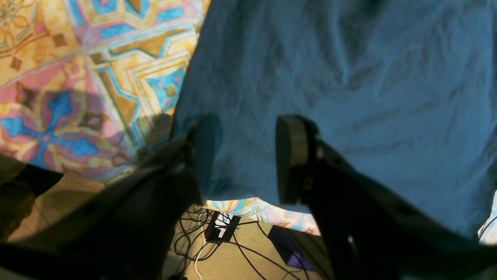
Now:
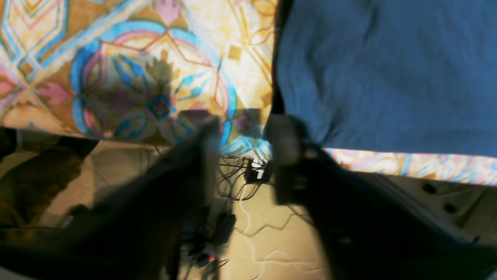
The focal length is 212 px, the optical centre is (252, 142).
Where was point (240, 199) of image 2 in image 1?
[197, 259]
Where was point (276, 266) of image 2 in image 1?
out of view
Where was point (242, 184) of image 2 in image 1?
[202, 242]
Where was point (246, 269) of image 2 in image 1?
out of view
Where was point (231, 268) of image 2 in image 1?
out of view
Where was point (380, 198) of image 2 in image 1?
on the gripper
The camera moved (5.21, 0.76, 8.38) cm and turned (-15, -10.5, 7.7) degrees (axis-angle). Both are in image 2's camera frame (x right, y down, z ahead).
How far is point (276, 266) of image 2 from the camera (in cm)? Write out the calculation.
In image 1: out of view, so can't triangulate
Depth by eye ≈ 137.0 cm
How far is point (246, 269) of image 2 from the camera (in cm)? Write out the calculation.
In image 1: out of view, so can't triangulate
Depth by eye ≈ 132.5 cm
